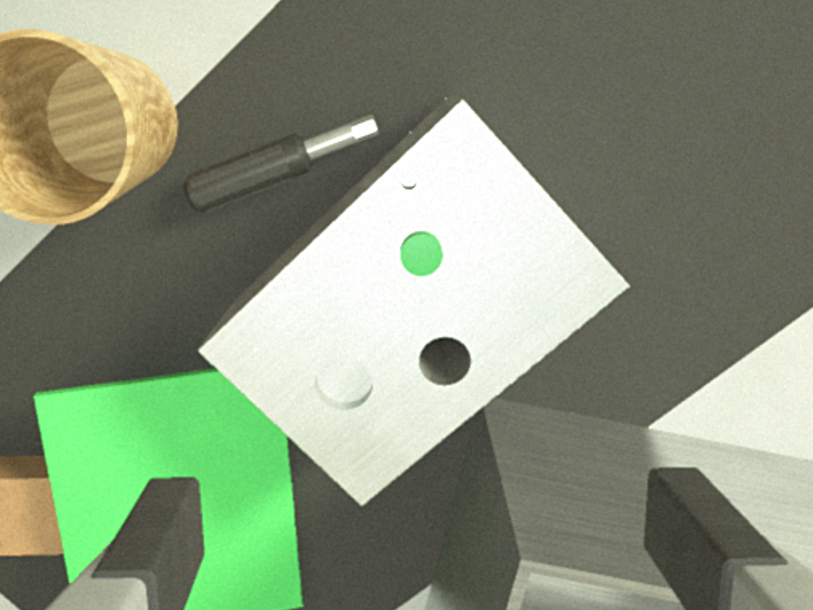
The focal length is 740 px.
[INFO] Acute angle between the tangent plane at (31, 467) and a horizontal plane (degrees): 90
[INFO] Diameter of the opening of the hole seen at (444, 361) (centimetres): 2
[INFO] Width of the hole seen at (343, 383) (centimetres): 2
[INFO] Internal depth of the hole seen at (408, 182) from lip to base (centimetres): 1
